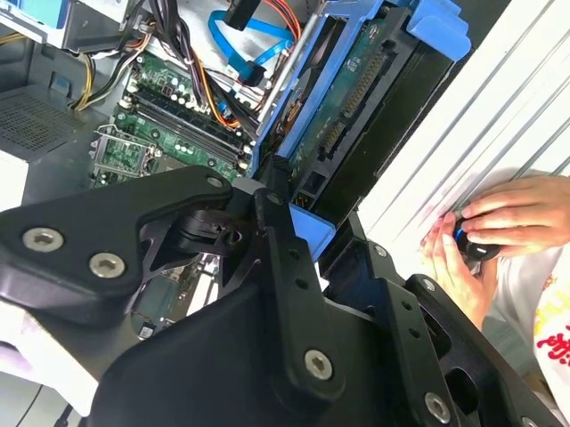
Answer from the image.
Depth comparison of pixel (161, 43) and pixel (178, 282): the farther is pixel (178, 282).
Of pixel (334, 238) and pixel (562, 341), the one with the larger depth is pixel (562, 341).
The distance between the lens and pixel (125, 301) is 0.064 m.
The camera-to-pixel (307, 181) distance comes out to 0.127 m.
